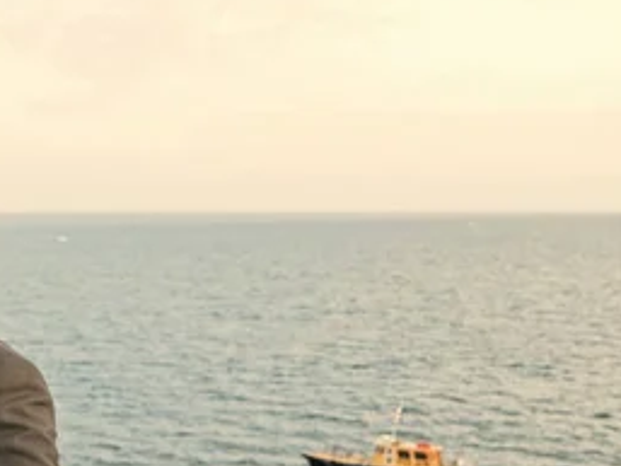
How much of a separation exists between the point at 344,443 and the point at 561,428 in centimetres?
1017

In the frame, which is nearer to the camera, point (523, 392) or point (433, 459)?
point (433, 459)

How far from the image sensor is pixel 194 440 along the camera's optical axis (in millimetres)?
46837

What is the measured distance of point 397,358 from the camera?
71.7m

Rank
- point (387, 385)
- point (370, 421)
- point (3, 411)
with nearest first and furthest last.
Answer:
point (3, 411) < point (370, 421) < point (387, 385)

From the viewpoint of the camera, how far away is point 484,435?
161 feet

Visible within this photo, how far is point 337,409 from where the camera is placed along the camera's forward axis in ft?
179

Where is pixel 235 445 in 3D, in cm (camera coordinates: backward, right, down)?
(-4604, -308, 874)

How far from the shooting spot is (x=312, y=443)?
46.6 metres

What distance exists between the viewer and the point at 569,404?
56388 mm

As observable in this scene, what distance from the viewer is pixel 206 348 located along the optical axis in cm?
7590

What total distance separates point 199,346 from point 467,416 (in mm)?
28074

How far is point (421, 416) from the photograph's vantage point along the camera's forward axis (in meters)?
52.9

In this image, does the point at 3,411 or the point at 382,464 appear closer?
the point at 3,411

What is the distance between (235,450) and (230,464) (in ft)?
8.35

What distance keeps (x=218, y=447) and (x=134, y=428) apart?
217 inches

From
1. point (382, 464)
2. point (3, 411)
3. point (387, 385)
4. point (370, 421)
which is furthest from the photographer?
point (387, 385)

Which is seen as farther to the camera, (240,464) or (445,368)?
(445,368)

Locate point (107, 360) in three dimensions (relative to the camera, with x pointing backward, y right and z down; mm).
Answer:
(-70573, -12847, 8129)

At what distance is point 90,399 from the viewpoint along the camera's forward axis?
5664 centimetres

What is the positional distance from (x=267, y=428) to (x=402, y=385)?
1372 centimetres

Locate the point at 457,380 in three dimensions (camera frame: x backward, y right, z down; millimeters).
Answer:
(-63998, 8210, 8299)

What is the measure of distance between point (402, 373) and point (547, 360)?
10.6 metres
